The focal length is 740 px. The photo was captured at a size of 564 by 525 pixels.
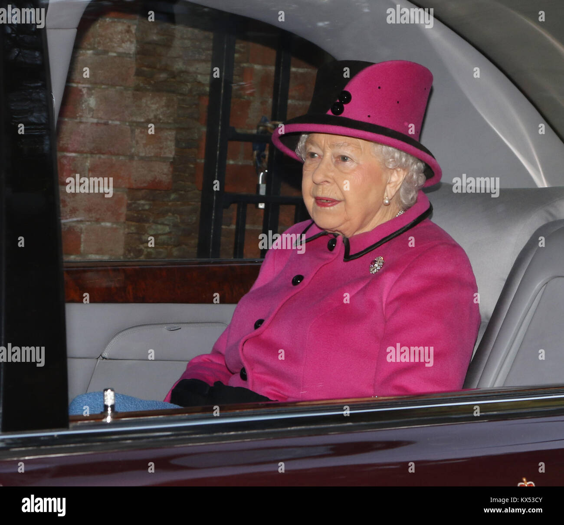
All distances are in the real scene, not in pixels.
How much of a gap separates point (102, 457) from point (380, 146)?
3.26 feet

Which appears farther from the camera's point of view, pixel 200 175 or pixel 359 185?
pixel 200 175

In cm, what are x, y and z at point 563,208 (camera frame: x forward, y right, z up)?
(167, 63, 12)

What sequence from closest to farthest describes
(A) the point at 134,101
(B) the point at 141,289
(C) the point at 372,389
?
(C) the point at 372,389
(B) the point at 141,289
(A) the point at 134,101

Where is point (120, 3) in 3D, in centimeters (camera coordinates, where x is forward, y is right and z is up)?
(273, -59, 96)

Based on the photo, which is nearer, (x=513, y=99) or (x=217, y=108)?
(x=513, y=99)

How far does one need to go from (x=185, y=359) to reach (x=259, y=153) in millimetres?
1667

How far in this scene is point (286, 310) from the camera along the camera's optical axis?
1662 mm

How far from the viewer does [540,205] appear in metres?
1.68

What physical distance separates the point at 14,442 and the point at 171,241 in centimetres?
279

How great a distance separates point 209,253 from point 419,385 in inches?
95.1

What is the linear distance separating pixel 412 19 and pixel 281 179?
1543 millimetres

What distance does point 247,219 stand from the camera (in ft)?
12.2

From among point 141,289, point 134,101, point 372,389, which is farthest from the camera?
point 134,101

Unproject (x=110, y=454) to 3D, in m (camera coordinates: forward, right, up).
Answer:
(0.90, -0.21, -0.23)

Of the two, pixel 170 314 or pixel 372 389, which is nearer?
pixel 372 389

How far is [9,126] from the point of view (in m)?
0.88

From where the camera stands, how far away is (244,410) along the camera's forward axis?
1.01 m

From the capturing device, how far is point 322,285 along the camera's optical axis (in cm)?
167

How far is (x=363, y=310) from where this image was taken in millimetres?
1530

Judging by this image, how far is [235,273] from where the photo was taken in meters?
2.28

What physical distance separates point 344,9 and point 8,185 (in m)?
1.67

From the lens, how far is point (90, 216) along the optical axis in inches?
133
